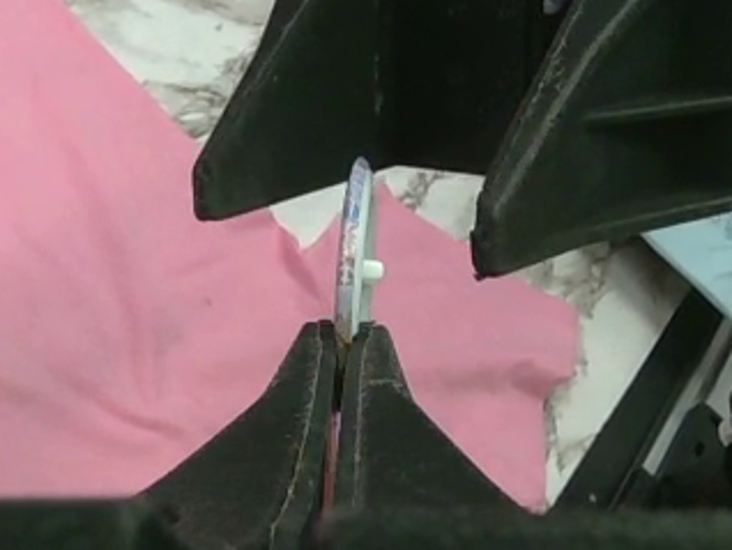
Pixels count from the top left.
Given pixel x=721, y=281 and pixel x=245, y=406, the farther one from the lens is pixel x=721, y=281.
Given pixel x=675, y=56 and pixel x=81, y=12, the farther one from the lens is pixel x=81, y=12.
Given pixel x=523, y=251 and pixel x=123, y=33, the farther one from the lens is pixel x=123, y=33.
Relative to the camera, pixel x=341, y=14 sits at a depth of 221 millimeters.
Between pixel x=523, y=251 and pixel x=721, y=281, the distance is 556 millimeters.
